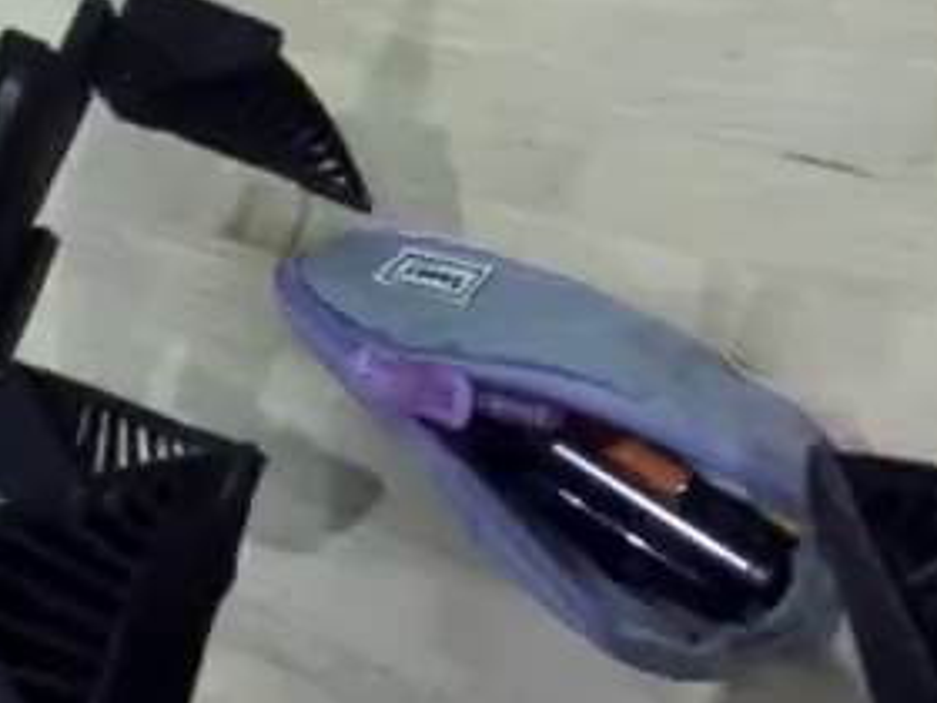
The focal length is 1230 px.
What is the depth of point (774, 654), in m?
0.406
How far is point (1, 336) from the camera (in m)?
0.405
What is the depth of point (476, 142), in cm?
50.3
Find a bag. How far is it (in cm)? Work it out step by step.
Position in the image: (443, 326)
Edges: (483, 553), (648, 317)
Size in pixels = sqrt((648 - 483)^2 + (553 - 317)^2) = 288 px
Actual size: about 8.8 cm
Distance from the camera = focal length * actual size / size in pixels = 1230 * 8.8 / 288 = 37.6 cm
